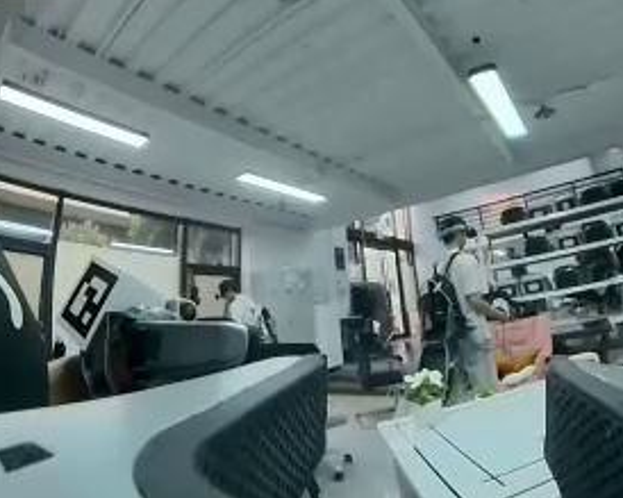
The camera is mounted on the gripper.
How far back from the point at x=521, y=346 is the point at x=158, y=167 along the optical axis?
1.54 meters
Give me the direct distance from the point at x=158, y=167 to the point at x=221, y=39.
2.28 meters
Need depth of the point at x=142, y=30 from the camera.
2.04 meters
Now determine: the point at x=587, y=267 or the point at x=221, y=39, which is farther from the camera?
The point at x=587, y=267
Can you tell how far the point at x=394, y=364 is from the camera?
3.52 meters
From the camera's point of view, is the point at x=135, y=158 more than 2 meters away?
Yes
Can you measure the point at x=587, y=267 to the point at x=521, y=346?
1.40 meters
